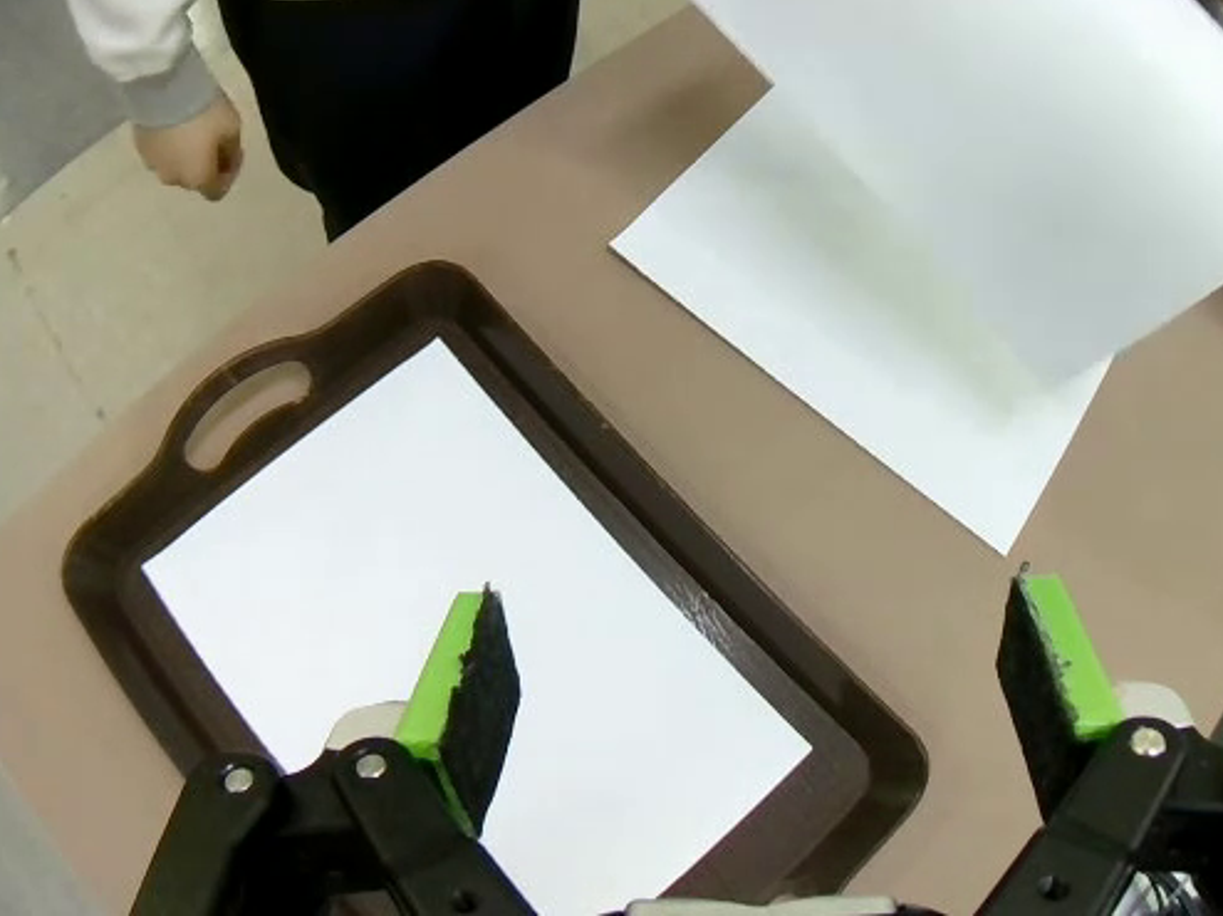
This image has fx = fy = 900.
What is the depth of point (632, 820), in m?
0.396
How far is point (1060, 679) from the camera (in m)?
0.114
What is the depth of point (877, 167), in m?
0.455
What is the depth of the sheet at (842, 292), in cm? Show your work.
True span ≈ 29.4 cm
Edge pixels: (694, 169), (1054, 469)
Span in pixels = √((1054 − 694)² + (469 − 169)²) = 469 px
Distance = focal length × true span / span in pixels = 900 × 29.4 / 469 = 56.4 cm
